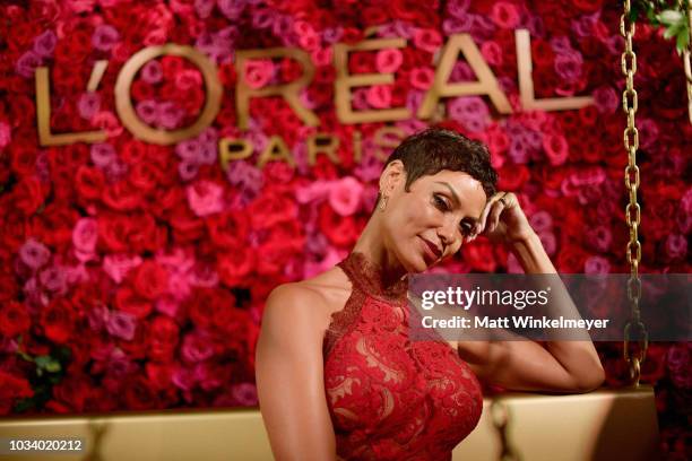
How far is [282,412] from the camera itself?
1.23 metres

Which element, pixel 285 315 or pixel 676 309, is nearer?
pixel 285 315

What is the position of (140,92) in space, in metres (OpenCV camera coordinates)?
(-0.67, -0.45, 2.29)

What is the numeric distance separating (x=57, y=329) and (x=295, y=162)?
91 cm

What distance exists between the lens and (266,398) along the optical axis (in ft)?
4.12

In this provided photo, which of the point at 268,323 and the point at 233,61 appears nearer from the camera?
the point at 268,323

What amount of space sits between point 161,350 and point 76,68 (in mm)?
975

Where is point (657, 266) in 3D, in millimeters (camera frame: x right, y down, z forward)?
(985, 113, 2230)

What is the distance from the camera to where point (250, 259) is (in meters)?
2.20

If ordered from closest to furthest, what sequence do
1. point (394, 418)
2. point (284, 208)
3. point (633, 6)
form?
point (394, 418) → point (633, 6) → point (284, 208)

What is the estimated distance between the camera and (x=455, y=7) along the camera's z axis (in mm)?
2277

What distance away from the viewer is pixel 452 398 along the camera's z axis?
4.49 ft

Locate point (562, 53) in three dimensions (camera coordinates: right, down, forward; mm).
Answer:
(692, -566, 2256)

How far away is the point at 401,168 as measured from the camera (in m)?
1.38

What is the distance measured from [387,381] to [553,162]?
1.16 m

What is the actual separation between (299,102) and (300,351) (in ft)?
3.85

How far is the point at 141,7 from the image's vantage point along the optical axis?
236cm

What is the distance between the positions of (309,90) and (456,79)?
47cm

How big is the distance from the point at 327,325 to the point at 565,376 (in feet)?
1.94

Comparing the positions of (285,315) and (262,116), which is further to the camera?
(262,116)

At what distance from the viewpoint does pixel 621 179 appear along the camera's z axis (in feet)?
7.29

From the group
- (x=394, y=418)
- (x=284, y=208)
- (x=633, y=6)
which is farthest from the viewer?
(x=284, y=208)

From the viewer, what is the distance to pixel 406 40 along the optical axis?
2291mm
